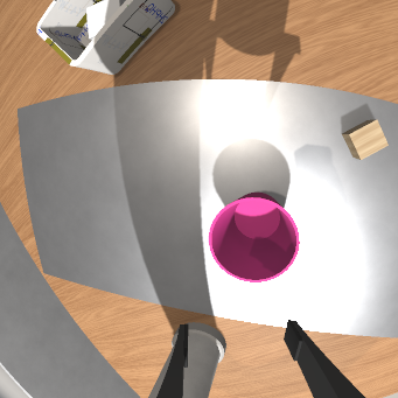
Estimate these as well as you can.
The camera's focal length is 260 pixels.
the block at x=365, y=139 lateral offset from jaws ... Right: 6.0 inches
the bin at x=119, y=27 offset from gripper (L/R) ... Left: 3.8 inches
gripper line to the bin at x=119, y=27, vertical (wrist cam) ... Up: 9.3 inches
the bin at x=119, y=27 forward separation from the fingertips along the gripper's pointing direction ... 5.5 inches
forward reach from the gripper tips to the block at x=365, y=139 ... 4.6 inches
